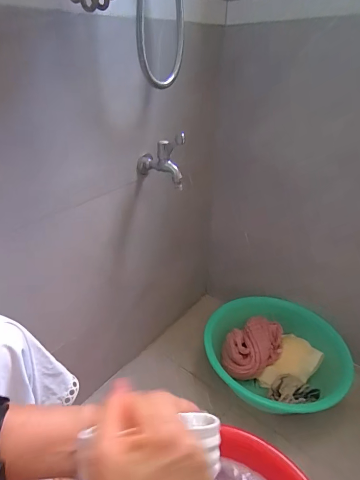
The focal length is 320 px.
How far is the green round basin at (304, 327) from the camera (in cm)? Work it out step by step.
Opposite edges: (205, 352), (351, 353)
Actual size ≈ 39.2 cm
Size in pixels = √((351 − 205)² + (353 − 352)²) = 146 px
Distance from the camera = focal length × actual size / size in pixels = 320 × 39.2 / 146 = 85.9 cm
